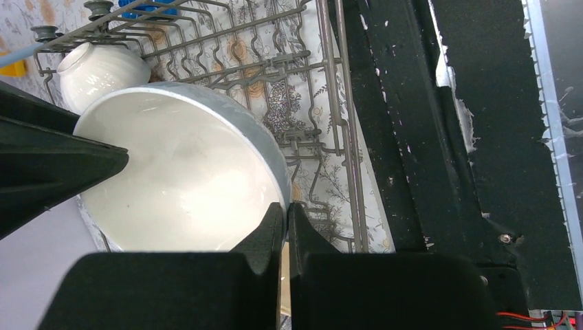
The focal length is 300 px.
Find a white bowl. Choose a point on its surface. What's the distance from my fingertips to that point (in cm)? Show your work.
Where the fingertips would meet: pixel (288, 205), depth ≈ 14.9 cm
White bowl: pixel (100, 69), depth ≈ 35.4 cm
Forward = object depth − fingertip depth = 35.4 − 14.9 = 20.5 cm
Right of the fingertips ≈ -23.2 cm
Down from the fingertips ≈ -13.9 cm
Distance = √(forward² + right² + down²) = √(20.5² + (-23.2)² + (-13.9)²) = 33.9 cm
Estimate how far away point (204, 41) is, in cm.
37.3
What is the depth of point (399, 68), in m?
0.28
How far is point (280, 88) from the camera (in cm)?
34.5
